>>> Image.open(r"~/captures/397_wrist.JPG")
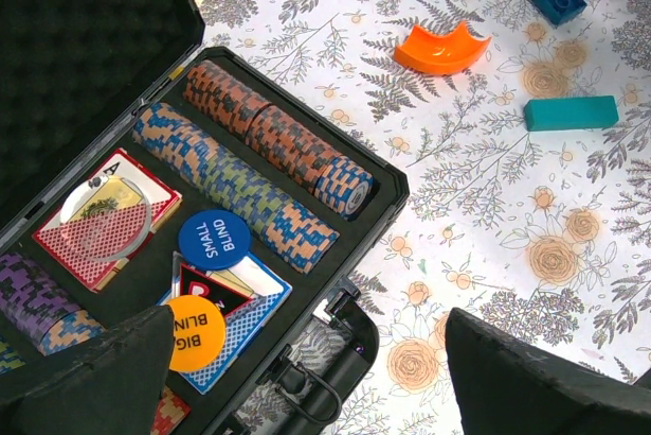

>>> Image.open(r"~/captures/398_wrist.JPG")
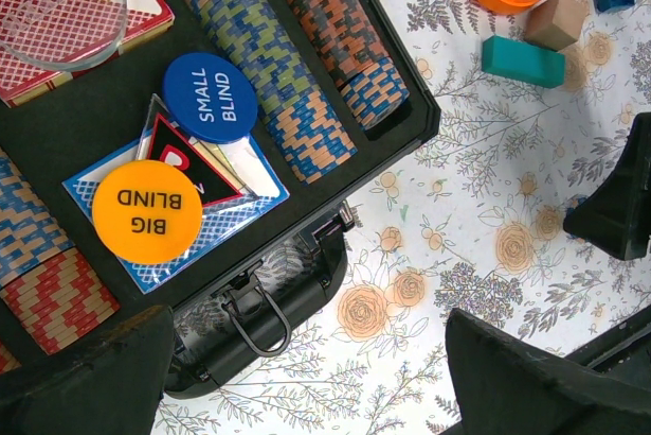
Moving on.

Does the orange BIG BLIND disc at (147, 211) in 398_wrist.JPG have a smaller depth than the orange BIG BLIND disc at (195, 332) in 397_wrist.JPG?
Yes.

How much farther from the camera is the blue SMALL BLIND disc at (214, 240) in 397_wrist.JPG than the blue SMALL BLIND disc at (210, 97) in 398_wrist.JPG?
86 millimetres.

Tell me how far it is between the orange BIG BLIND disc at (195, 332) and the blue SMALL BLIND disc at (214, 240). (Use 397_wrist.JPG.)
64 millimetres.

